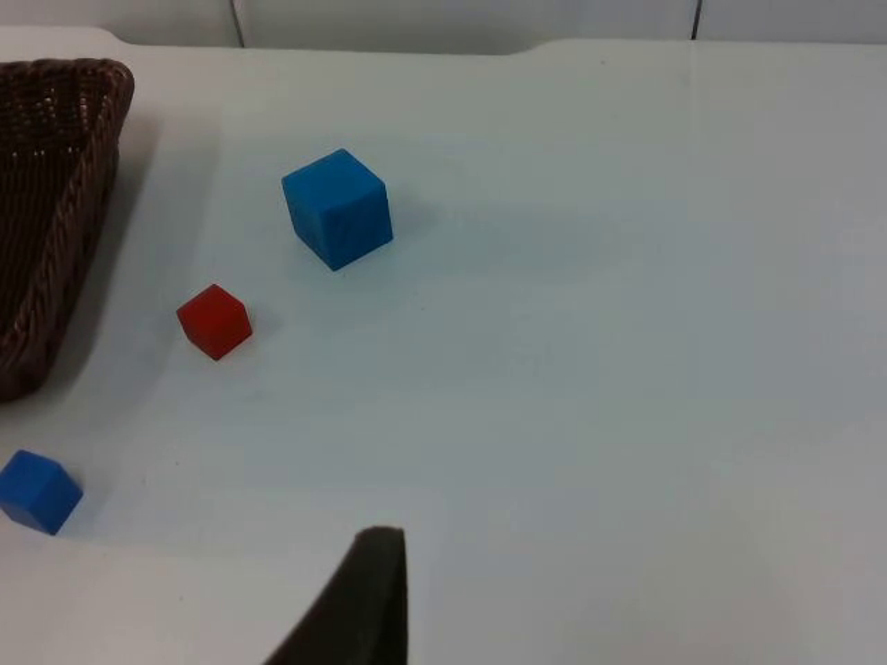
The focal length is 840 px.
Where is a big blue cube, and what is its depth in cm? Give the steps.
Location: (338, 207)
Edges: (316, 161), (363, 255)
Size in pixels = sqrt((363 - 316)^2 + (255 - 161)^2) = 105 px
True size ≈ 6.7 cm
Depth = focal length * true size / size in pixels = 840 * 6.7 / 105 = 53.6 cm
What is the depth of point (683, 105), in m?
0.653
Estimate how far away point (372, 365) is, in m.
0.504
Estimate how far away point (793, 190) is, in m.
0.583
